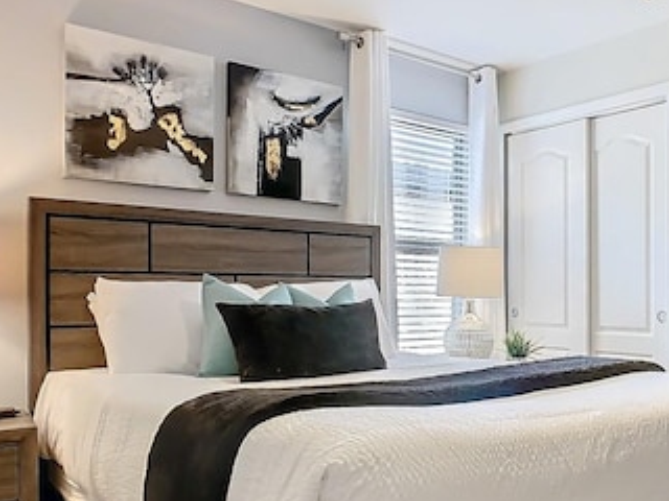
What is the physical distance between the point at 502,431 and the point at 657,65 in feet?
10.2

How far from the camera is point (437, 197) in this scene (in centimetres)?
453

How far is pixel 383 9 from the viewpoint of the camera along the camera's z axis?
372 cm

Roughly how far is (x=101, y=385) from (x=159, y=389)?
1.11ft

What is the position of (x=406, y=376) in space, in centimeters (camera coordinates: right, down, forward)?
(24, 42, 221)

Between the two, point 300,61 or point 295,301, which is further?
point 300,61

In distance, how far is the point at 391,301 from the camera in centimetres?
404

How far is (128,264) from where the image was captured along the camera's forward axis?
3266 mm

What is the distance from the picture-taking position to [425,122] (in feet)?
14.7

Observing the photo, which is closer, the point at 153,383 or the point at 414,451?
the point at 414,451

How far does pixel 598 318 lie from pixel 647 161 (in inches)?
38.8

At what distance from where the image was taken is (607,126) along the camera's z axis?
13.1 ft

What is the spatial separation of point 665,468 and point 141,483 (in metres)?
1.31

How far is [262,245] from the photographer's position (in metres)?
3.58

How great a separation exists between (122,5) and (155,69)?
313 millimetres

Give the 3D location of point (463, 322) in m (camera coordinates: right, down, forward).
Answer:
(0.76, 0.42, 3.89)

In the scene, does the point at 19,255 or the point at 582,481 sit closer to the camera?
the point at 582,481

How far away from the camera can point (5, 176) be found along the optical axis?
3.16 meters

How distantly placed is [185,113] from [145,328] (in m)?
1.22

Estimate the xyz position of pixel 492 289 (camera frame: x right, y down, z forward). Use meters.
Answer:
(0.91, 0.22, 3.82)

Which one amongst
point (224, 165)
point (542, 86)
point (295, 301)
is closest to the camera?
point (295, 301)

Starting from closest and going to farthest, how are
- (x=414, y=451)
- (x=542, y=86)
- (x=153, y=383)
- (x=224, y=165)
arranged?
(x=414, y=451), (x=153, y=383), (x=224, y=165), (x=542, y=86)

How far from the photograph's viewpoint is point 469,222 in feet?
15.1
